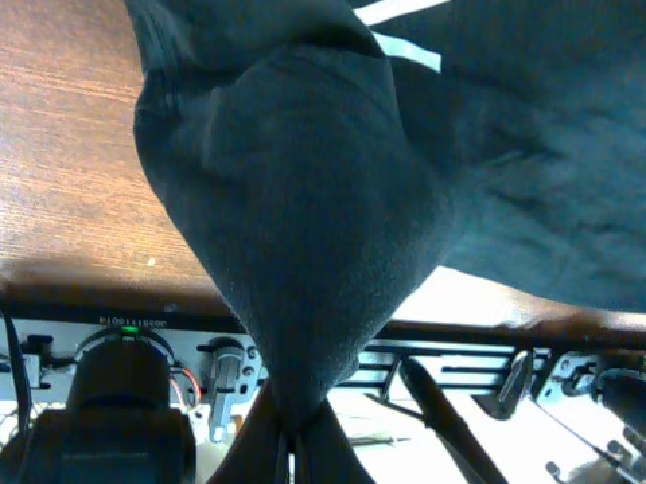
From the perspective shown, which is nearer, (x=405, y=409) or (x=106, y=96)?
(x=106, y=96)

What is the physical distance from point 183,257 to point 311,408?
10.02 inches

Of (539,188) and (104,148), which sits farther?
(539,188)

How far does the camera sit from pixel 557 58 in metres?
0.33

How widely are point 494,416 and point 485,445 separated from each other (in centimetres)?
7.2

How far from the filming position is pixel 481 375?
43.0 centimetres

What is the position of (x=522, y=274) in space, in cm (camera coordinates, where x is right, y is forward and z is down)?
(18.1, 40.7, 3.0)

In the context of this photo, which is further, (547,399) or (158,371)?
(547,399)

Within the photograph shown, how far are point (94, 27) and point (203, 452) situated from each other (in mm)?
318

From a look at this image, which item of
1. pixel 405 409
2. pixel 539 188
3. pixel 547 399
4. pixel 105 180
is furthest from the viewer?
pixel 547 399

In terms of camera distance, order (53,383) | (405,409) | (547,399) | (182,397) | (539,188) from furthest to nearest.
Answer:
1. (547,399)
2. (405,409)
3. (539,188)
4. (182,397)
5. (53,383)

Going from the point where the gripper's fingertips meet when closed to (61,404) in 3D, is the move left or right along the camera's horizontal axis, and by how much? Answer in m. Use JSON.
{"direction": "left", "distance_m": 0.116}

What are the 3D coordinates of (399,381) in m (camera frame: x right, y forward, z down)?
(0.067, 0.393, 0.124)

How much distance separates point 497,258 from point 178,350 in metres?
0.28

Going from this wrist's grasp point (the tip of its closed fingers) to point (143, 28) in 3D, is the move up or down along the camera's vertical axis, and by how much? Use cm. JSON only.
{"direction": "up", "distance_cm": 15.5}

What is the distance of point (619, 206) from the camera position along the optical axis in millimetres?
400

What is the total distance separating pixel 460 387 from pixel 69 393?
1.119 ft

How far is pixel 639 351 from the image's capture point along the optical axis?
49.0 centimetres

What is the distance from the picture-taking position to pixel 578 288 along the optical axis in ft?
1.40

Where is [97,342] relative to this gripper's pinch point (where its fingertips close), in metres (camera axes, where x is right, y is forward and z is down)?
(-0.138, 0.176, 0.030)

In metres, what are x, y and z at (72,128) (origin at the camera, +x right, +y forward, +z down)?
(-0.151, 0.253, -0.069)

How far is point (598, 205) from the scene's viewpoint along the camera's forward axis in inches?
15.50

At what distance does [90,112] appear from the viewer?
0.827ft

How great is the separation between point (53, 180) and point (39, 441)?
157 millimetres

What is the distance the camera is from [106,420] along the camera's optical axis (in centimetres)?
19.6

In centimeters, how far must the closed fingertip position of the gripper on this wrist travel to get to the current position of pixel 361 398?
32.8

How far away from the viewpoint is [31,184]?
25.8 centimetres
